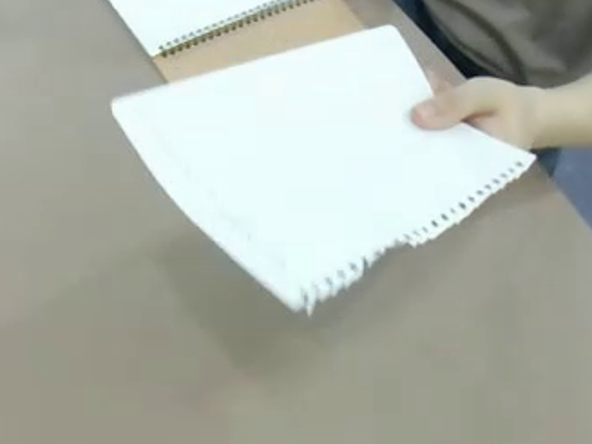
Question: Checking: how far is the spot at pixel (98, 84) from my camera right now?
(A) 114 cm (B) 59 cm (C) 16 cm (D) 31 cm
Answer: (B) 59 cm

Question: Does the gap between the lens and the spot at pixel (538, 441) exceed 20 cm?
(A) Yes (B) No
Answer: (A) Yes

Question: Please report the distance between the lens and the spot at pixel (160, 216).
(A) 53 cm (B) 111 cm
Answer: (A) 53 cm

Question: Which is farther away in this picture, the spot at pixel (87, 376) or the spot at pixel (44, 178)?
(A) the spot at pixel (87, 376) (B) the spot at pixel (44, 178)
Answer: (B) the spot at pixel (44, 178)

